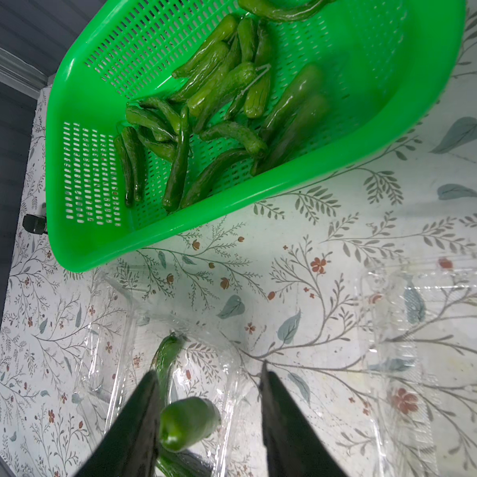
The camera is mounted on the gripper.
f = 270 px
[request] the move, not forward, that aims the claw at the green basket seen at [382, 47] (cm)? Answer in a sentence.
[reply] Relative to where the gripper currently aims, the green basket seen at [382, 47] lies 12.4 cm right and 11.5 cm up.
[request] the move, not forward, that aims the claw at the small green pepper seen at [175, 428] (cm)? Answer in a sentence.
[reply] Relative to where the gripper currently aims, the small green pepper seen at [175, 428] lies 2.6 cm left and 10.0 cm down.
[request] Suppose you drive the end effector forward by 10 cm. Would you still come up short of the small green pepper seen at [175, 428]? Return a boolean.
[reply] False
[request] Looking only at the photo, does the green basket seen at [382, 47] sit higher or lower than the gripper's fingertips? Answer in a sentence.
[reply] The green basket seen at [382, 47] is higher in the photo.
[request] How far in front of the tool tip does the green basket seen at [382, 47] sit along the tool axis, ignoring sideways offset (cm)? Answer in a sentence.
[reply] The fingertips would come level with the green basket seen at [382, 47] after a forward move of 17.3 cm.
